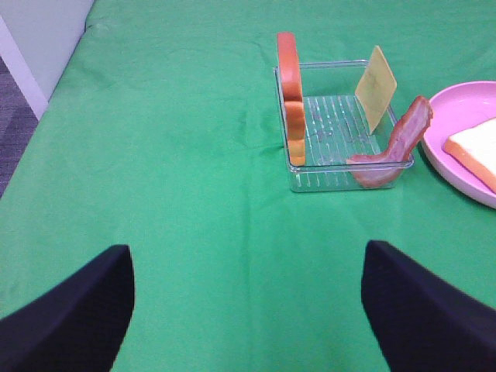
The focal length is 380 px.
Q: Distance from the end of the fingers to the bread slice near (473, 146), please. In centimetres, please. Roughly is fine. Reply in plain English.
A: That's about 42cm.
